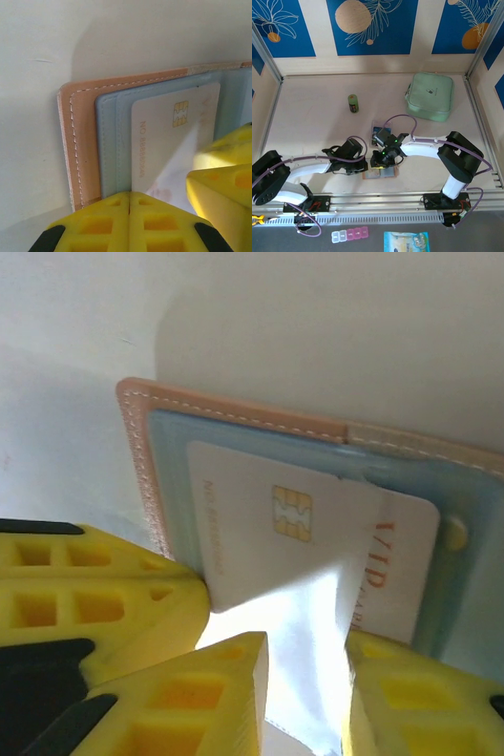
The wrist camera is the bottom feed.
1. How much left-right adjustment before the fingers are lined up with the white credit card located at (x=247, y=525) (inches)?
0.5 in left.
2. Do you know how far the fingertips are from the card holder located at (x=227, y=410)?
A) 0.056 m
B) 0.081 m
A
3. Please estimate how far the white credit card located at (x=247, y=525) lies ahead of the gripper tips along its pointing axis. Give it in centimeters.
1.4 cm.
